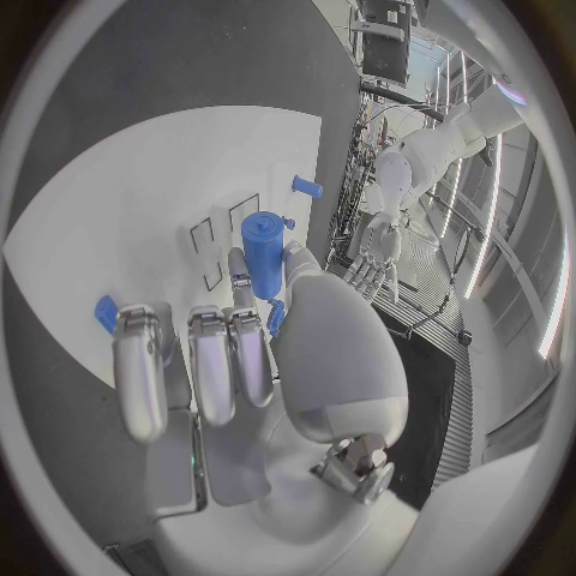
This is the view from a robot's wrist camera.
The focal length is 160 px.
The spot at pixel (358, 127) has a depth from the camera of 0.466 m.
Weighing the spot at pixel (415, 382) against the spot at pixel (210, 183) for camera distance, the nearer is the spot at pixel (210, 183).
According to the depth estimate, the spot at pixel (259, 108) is 0.128 m from the camera.
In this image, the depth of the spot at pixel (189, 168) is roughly 0.098 m.
